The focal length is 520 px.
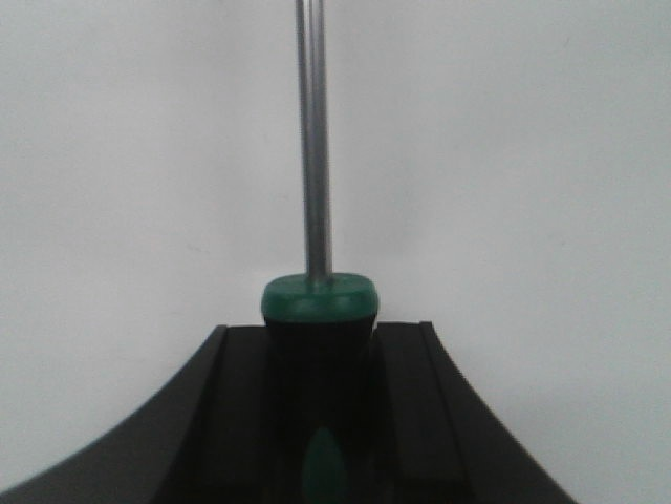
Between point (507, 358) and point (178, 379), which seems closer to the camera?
point (178, 379)

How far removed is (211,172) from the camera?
141 mm

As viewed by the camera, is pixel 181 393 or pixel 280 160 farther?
pixel 280 160

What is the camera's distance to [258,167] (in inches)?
5.55

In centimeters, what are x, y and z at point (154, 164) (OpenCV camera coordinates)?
(-4.5, -1.7, 14.0)

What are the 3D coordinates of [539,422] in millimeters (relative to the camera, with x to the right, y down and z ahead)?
(64, 57, 155)

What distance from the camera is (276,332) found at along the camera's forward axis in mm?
104

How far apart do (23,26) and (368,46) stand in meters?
0.088

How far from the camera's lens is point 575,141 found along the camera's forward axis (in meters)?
0.144

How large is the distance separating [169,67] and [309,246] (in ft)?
0.214

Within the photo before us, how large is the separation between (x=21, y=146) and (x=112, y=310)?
49 mm

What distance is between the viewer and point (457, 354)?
0.151 m

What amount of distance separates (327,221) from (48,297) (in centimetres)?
8.5

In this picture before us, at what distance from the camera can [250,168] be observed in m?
0.141

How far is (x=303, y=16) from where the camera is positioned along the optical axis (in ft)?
0.359

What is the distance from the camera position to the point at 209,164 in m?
0.140

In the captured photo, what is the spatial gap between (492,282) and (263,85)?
0.084m

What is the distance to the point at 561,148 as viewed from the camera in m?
0.145

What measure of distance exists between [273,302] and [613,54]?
114mm

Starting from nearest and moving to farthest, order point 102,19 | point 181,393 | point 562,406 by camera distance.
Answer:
point 181,393
point 102,19
point 562,406

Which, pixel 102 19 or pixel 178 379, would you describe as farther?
pixel 102 19

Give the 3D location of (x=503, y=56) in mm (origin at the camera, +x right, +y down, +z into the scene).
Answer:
(48, -46, 140)

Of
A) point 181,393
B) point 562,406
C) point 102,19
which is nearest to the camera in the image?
point 181,393
